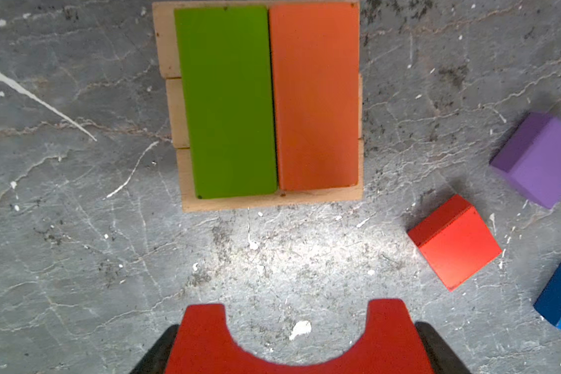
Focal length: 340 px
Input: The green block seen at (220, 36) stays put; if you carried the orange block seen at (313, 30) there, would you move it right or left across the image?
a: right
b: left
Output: b
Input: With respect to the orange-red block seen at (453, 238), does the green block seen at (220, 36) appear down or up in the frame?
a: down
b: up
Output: b
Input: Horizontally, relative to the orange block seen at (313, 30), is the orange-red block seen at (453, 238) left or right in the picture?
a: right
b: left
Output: a
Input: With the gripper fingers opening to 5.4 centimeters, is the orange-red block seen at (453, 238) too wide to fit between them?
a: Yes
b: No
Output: b
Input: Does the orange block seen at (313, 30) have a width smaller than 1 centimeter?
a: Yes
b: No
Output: b
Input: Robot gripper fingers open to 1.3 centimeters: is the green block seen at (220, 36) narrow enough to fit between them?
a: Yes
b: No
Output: b
